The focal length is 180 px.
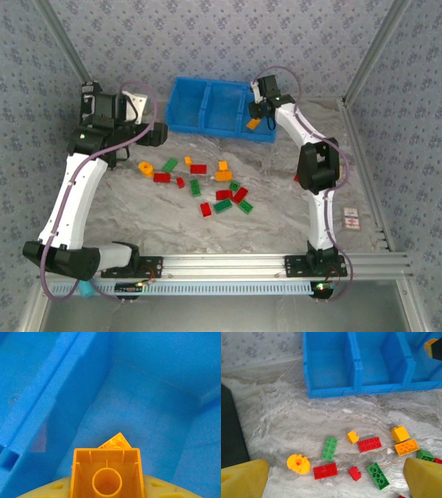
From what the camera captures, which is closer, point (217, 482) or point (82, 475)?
point (82, 475)

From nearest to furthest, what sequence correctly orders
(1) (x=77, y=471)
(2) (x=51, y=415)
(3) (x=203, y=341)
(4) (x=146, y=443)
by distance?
(1) (x=77, y=471) < (2) (x=51, y=415) < (3) (x=203, y=341) < (4) (x=146, y=443)

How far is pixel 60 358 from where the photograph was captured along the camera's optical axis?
12.7cm

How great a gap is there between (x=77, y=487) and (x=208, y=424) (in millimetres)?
167

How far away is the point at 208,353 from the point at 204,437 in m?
0.083

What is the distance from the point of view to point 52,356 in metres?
0.127

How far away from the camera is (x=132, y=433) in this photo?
0.743 feet

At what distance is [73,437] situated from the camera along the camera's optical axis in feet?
0.717

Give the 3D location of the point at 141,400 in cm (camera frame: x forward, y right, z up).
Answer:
(23.9, 3.9, 1.8)

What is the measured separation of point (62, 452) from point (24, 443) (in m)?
0.088

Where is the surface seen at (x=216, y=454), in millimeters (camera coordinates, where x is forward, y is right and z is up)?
(159, 91, -34)

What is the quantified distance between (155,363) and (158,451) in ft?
0.347

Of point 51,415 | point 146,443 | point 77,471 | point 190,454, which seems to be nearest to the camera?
point 77,471

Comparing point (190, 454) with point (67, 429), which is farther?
point (190, 454)

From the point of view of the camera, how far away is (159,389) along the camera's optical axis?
24.4 cm

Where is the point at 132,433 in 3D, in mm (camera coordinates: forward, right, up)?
(227, 27, -23)

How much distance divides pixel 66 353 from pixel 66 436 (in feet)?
0.286

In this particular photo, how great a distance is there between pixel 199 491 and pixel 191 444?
7.0 cm

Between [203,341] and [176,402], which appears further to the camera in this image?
[176,402]

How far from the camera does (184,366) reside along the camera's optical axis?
8.18 inches

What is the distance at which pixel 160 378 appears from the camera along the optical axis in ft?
0.804

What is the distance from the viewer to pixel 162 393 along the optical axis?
0.799 feet

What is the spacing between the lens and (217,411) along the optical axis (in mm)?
194
